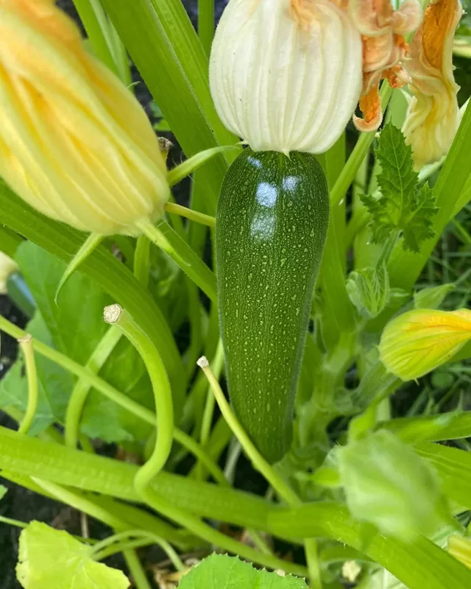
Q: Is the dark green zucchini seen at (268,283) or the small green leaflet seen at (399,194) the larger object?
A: The dark green zucchini.
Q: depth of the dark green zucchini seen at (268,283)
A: Approximately 44.9 cm.
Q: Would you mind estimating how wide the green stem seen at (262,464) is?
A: Approximately 0.7 cm.
